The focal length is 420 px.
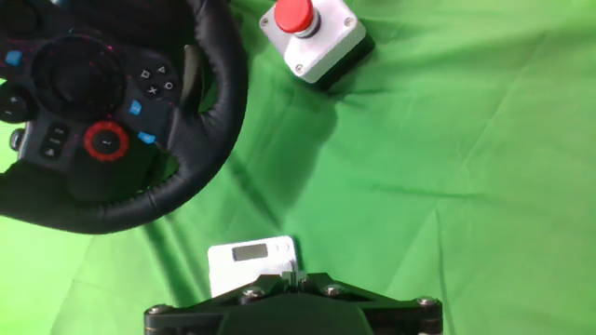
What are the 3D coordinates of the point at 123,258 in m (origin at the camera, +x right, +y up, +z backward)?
(-0.164, -0.088, -0.391)

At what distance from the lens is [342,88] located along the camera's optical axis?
314 millimetres

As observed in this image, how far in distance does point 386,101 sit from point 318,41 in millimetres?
67

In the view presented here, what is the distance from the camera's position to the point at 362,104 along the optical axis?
1.006 feet

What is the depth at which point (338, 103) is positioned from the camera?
31.4cm

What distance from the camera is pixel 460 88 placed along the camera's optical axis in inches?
10.96

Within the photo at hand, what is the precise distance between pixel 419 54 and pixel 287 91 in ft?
0.333

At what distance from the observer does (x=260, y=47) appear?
34.1cm

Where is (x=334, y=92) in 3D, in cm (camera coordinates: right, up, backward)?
(2.5, 5.3, -31.6)

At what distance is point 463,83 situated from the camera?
0.278 meters

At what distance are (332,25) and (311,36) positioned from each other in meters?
0.015

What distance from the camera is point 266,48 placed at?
338 millimetres

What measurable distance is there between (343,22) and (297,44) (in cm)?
3.3

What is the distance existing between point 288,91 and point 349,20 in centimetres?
8.2

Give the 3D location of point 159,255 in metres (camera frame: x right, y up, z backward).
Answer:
(-0.125, -0.081, -0.373)

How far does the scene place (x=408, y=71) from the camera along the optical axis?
293 millimetres

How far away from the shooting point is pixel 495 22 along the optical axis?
0.884ft
